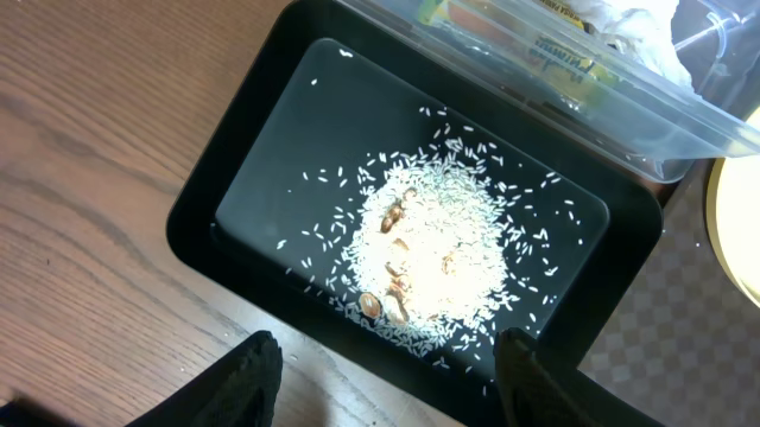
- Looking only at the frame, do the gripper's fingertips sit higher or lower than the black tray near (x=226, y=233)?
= lower
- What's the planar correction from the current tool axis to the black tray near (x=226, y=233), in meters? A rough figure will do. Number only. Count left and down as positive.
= (+0.11, +0.06)
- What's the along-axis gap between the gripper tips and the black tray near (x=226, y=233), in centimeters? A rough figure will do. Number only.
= 17
